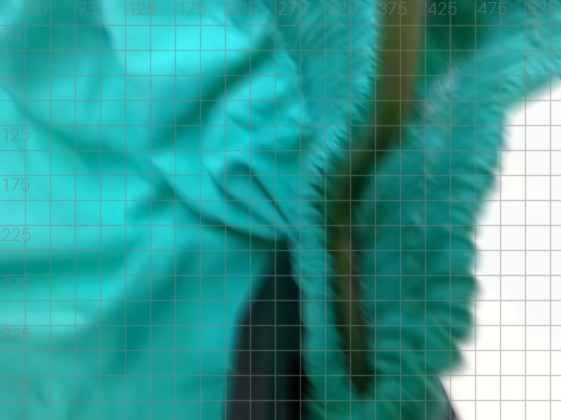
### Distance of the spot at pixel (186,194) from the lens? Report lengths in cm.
About 9.0 cm

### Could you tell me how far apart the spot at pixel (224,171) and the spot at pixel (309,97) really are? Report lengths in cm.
About 2.7 cm

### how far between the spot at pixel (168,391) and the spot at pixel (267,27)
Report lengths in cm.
About 9.8 cm

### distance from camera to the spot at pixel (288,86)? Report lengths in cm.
About 8.5 cm

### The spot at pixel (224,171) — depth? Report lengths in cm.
About 8.3 cm

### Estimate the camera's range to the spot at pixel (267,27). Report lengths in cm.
About 8.8 cm

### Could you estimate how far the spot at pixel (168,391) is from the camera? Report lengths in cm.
About 9.0 cm

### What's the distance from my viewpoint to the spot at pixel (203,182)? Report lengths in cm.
About 9.0 cm

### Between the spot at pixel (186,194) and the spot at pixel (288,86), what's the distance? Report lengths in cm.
About 3.8 cm

